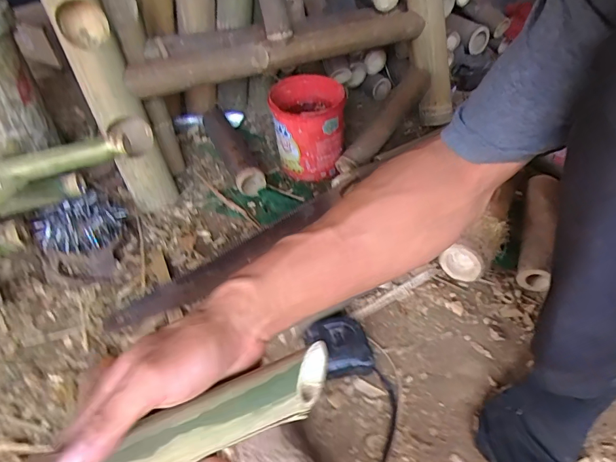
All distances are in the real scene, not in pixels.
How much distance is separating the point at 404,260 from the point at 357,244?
0.044 metres

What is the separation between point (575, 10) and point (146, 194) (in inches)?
27.07

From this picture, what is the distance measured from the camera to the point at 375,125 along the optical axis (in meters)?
0.845

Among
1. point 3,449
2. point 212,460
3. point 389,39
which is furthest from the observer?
point 389,39

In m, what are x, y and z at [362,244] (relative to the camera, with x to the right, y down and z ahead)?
(0.041, 0.010, 0.310)

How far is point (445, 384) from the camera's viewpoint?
0.529 meters

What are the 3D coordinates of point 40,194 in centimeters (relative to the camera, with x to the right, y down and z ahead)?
(-43.8, -5.9, 73.3)

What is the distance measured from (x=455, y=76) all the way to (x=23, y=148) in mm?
1017

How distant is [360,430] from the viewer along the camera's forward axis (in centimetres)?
49.8

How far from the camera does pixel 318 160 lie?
813 millimetres

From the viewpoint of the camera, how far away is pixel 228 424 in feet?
0.819

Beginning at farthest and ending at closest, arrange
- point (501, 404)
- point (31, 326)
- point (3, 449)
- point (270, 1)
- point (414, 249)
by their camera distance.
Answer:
1. point (270, 1)
2. point (31, 326)
3. point (3, 449)
4. point (501, 404)
5. point (414, 249)

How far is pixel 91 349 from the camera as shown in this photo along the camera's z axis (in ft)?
2.001

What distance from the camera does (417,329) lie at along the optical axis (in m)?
0.587

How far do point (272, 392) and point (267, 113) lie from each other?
2.965ft

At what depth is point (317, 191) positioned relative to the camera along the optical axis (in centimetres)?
80.2

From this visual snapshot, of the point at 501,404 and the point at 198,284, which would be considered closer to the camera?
the point at 501,404

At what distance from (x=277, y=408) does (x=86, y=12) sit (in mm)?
667

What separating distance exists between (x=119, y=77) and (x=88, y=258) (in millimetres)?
283

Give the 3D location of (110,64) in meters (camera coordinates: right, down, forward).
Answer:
(-0.295, -0.251, 0.666)

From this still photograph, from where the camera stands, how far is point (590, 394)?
15.11 inches

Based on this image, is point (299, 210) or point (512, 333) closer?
point (512, 333)

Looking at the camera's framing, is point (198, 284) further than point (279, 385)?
Yes
